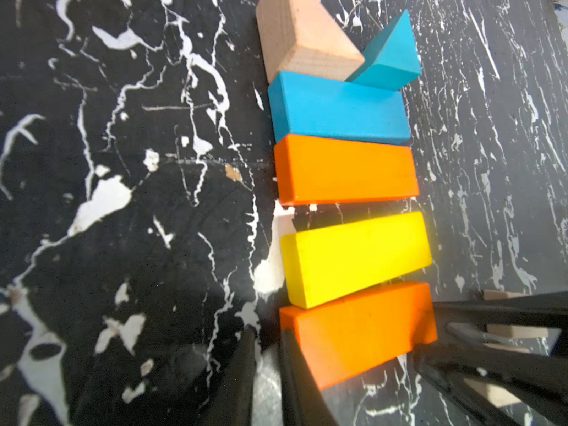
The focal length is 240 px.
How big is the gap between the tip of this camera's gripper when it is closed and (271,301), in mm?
16

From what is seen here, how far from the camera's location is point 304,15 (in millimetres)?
101

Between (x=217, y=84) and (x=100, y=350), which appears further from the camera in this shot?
(x=217, y=84)

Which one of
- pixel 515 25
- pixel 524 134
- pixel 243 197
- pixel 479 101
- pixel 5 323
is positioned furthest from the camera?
pixel 515 25

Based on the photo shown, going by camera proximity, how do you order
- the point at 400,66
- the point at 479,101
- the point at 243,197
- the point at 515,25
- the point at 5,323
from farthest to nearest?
the point at 515,25
the point at 479,101
the point at 400,66
the point at 243,197
the point at 5,323

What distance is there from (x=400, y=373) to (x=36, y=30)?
8.60 inches

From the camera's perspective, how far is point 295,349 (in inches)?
3.16

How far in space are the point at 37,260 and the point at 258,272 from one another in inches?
2.98

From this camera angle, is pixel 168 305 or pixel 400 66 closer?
pixel 168 305

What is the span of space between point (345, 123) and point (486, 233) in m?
0.17

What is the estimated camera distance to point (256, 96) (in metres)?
0.12

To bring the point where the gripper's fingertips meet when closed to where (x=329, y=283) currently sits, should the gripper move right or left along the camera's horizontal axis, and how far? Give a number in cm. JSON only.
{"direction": "right", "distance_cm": 2.5}

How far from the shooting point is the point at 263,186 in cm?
11.3

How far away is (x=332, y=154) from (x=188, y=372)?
0.344 ft

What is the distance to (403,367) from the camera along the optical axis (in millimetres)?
141

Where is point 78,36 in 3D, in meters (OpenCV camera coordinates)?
(-0.077, -0.062, 0.083)

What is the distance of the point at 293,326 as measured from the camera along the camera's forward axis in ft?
0.31

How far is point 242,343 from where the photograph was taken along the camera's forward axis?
0.08 m

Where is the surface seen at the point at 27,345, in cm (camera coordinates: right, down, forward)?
(-7.6, 3.7, 6.6)

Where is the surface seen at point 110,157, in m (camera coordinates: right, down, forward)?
(-0.064, -0.019, 0.083)

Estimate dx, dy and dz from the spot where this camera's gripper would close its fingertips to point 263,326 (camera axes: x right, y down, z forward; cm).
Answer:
(-0.3, -0.3, 0.7)

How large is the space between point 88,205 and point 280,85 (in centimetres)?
9.0

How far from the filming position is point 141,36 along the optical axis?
94 mm

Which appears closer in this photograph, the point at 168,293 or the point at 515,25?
the point at 168,293

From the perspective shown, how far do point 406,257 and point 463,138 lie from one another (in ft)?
0.50

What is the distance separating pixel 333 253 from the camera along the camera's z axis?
10.6 cm

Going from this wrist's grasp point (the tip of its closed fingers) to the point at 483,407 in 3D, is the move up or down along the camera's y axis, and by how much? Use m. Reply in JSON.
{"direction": "down", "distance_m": 0.021}
